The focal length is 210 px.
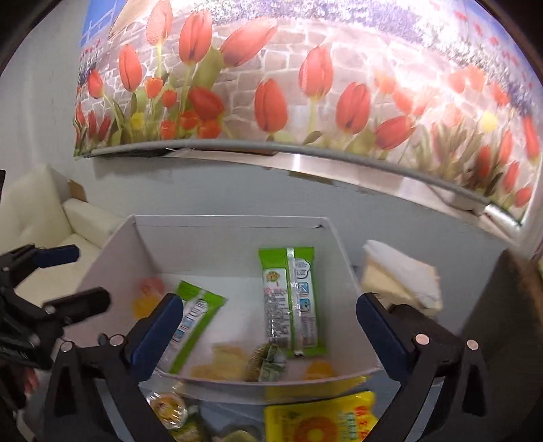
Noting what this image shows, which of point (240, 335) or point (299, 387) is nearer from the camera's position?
point (299, 387)

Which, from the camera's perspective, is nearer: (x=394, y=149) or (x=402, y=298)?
(x=402, y=298)

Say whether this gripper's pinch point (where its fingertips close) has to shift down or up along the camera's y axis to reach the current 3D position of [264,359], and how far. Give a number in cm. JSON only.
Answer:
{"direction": "down", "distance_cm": 11.0}

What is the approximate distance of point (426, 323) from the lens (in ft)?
0.626

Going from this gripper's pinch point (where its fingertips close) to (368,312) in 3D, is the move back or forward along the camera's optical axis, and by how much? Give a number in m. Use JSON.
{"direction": "back", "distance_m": 0.038}

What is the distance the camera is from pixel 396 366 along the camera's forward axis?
5.9 cm

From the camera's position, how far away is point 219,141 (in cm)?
37.0

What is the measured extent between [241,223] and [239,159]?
8.80 inches

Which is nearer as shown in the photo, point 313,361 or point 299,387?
point 299,387

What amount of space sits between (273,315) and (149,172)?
0.515m

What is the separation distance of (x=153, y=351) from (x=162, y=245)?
250mm

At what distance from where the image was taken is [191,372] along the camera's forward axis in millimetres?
199

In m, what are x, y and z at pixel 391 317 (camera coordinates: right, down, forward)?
(0.057, 0.038, 0.078)

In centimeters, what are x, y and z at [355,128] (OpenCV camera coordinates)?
(15.1, -18.4, 30.4)

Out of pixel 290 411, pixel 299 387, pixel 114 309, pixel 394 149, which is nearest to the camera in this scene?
pixel 299 387

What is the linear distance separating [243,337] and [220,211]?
0.326 m

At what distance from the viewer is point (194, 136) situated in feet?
1.244

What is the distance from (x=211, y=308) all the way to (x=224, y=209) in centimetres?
27.4

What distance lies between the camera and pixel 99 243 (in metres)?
0.695

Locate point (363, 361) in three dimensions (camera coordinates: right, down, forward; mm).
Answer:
(82, 109, 142)

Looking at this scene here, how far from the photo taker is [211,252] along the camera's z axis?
0.297 meters

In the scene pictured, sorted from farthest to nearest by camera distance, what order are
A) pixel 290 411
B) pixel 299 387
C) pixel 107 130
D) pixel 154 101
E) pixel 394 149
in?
pixel 107 130, pixel 154 101, pixel 394 149, pixel 290 411, pixel 299 387

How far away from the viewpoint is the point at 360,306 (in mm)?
101

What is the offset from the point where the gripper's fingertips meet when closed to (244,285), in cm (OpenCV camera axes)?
(-3.8, 4.3, 18.9)

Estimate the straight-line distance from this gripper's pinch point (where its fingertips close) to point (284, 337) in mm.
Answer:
144

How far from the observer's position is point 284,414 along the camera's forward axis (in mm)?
167

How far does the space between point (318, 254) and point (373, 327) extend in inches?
8.21
